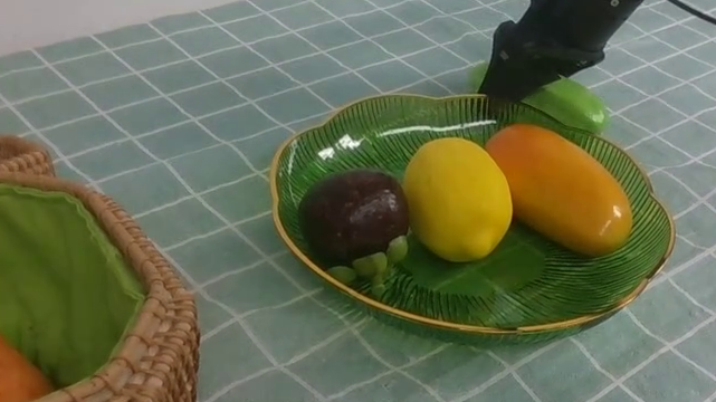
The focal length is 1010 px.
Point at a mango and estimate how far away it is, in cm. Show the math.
Position in the image: (565, 192)
Edges: (486, 146), (629, 233)
Size in the image = √((629 - 486)² + (233 - 146)²) = 167 px
True size ≈ 10.4 cm
Distance from the camera = focal length · true size / size in the image = 1010 · 10.4 / 167 = 62.9 cm
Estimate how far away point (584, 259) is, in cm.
61.4
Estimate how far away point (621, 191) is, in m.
0.61
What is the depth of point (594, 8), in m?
0.66
